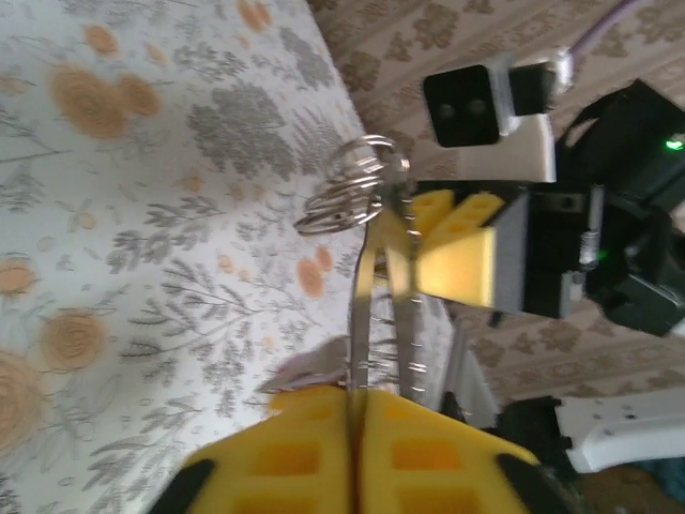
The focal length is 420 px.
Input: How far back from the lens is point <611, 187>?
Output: 0.249 m.
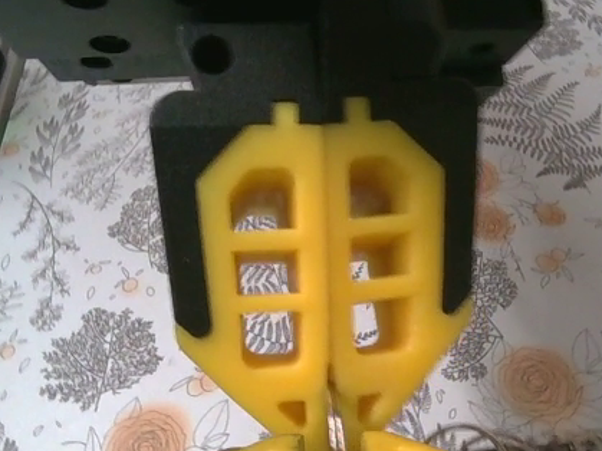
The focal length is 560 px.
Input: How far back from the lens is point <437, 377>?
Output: 0.280 m.
